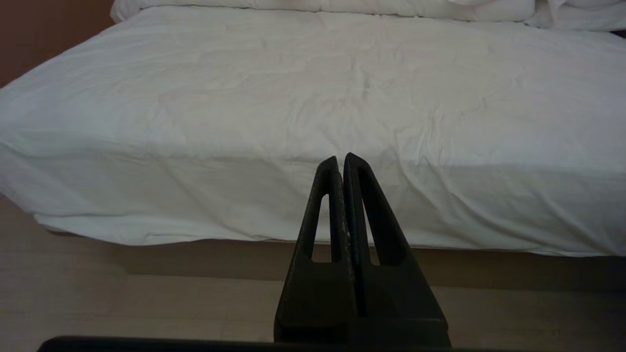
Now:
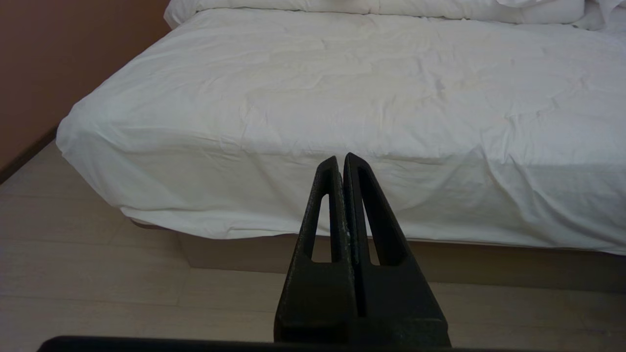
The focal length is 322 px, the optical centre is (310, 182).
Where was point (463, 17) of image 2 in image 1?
[417, 15]
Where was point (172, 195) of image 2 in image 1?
[85, 200]
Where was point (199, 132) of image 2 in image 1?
[101, 135]
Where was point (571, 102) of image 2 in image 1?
[501, 101]
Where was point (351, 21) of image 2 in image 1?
[299, 19]
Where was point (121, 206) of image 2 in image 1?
[34, 213]
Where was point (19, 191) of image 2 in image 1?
out of view
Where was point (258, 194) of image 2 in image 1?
[172, 199]
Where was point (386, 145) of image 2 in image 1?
[296, 147]
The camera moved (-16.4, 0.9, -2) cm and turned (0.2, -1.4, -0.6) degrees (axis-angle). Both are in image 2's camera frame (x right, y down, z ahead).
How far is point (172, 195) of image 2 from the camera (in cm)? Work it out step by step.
Same point in image 1: (85, 200)
Lens distortion: small
With the camera's turn undone = (85, 200) rotated by (-0.2, 1.4, 0.6) degrees = (96, 199)
Shift in x = 96 - 172 = -76 px
Pixels from centre = 96 - 310 = -214 px
Depth = (focal length · move right - pixels from centre · move ahead) / shift = (322 · (-16.4) - (-214) · (-2)) / (-76) = (-5280.8 - 428) / (-76) = -5708.8 / (-76) = 75.1 cm
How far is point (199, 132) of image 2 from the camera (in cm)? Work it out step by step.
Same point in image 1: (101, 135)
Lens distortion: small
With the camera's turn undone = (101, 135) rotated by (-0.2, 1.4, 0.6) degrees = (113, 135)
Shift in x = 113 - 199 = -86 px
Pixels from centre = 113 - 310 = -197 px
Depth = (focal length · move right - pixels from centre · move ahead) / shift = (322 · (-16.4) - (-197) · (-2)) / (-86) = (-5280.8 - 394) / (-86) = -5674.8 / (-86) = 66.0 cm
